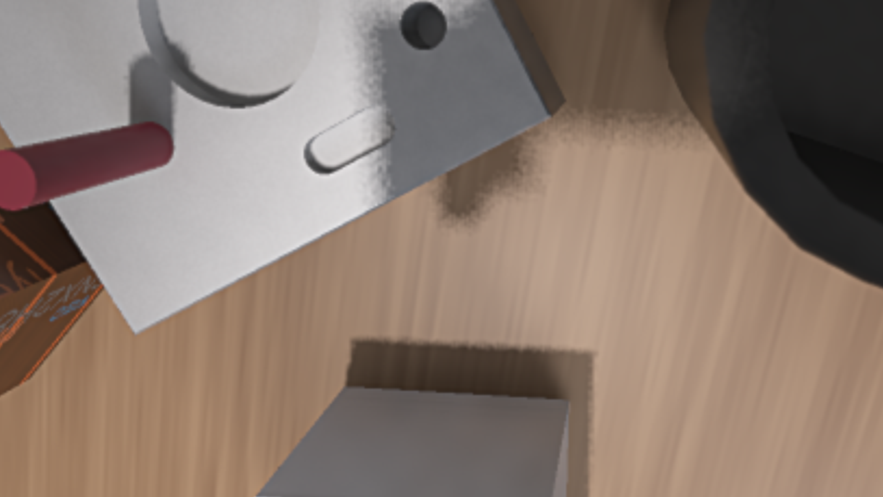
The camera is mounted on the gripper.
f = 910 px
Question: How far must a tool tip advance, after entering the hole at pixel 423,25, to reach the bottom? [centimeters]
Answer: 1.4

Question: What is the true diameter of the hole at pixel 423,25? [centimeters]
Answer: 0.9

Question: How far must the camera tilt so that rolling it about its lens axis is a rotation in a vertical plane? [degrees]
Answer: 72

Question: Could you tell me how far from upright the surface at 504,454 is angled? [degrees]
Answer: 0

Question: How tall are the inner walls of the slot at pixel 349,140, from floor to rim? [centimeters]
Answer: 0.4

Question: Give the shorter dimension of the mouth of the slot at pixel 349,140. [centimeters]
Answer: 0.8

